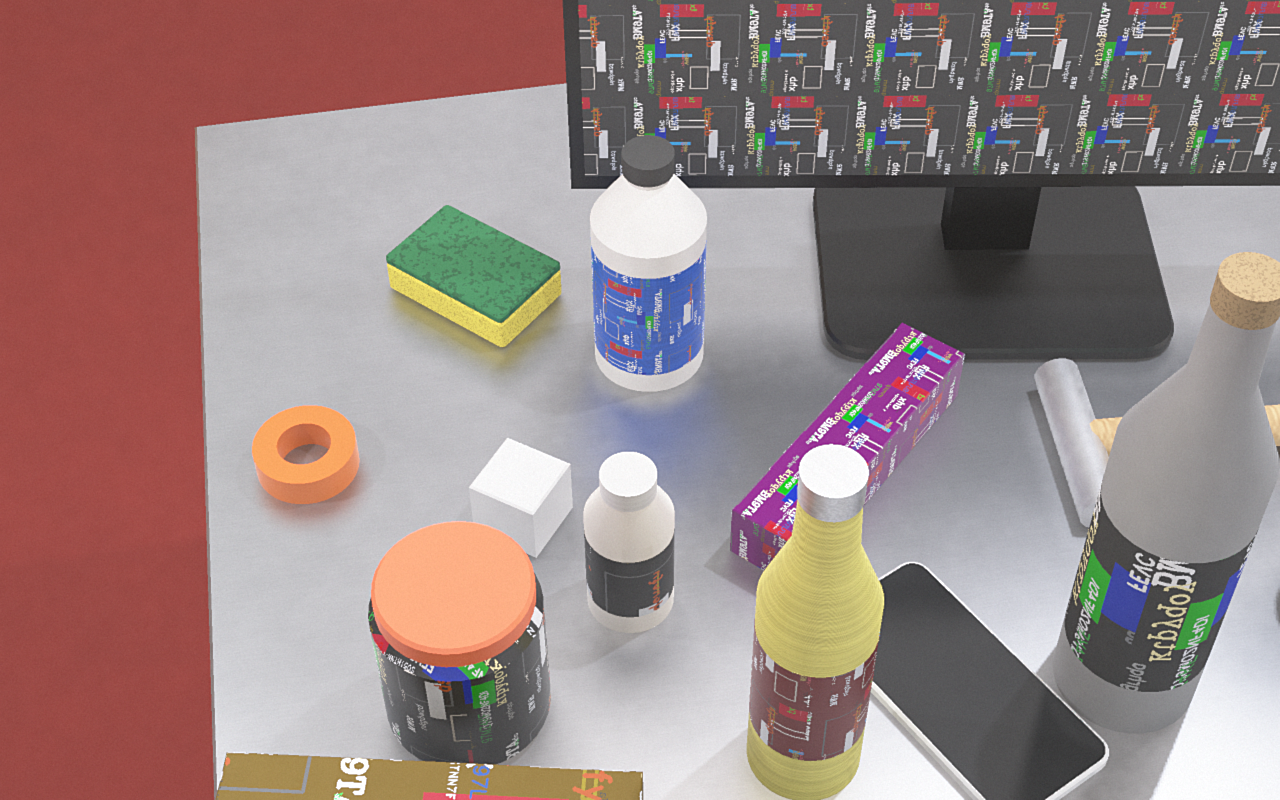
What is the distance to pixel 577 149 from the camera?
3.774ft

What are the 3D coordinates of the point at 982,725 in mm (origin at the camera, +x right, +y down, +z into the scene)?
(180, 171, 988)

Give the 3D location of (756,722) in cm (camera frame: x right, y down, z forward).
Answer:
(5.9, 16.2, 94.4)

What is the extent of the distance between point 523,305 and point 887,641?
1.058 feet

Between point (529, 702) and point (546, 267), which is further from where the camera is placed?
point (546, 267)

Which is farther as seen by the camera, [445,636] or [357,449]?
[357,449]

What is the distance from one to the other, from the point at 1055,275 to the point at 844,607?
43.1 centimetres

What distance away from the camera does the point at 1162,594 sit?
90.3cm

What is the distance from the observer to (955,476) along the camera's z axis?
1.112 m

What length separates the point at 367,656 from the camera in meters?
1.030

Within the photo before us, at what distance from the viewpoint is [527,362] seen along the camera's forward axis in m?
1.176

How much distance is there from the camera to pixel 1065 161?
1156 millimetres

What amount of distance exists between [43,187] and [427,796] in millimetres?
1505

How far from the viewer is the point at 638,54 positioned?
1.096 meters

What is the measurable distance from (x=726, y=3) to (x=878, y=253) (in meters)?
0.229

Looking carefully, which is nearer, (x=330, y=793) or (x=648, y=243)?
(x=330, y=793)

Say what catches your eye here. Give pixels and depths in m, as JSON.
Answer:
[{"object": "sponge", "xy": [474, 275], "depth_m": 1.187}, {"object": "phone", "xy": [975, 697], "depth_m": 1.000}]

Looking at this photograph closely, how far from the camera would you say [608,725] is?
1.000 metres
